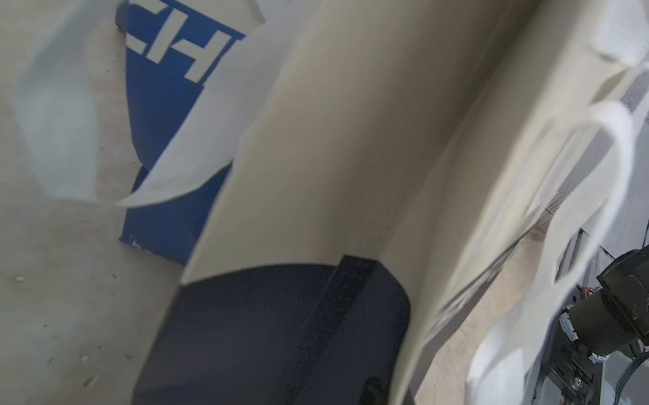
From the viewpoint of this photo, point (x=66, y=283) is 23.2 centimeters away.
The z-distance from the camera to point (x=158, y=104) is 17.8 centimeters.
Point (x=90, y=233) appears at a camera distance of 25.7 centimeters.
